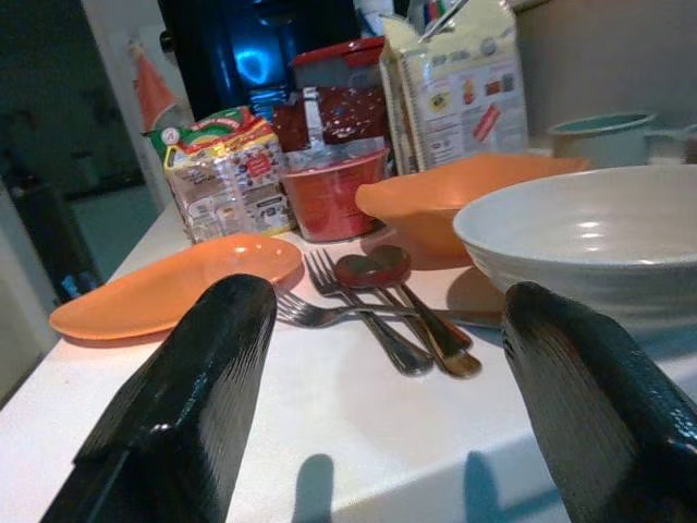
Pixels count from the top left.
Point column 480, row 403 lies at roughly 203 millimetres from the camera.
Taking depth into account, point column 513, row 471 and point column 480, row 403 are 31 millimetres apart.
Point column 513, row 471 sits 183 millimetres from the camera.
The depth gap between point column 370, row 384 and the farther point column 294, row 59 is 377 millimetres.
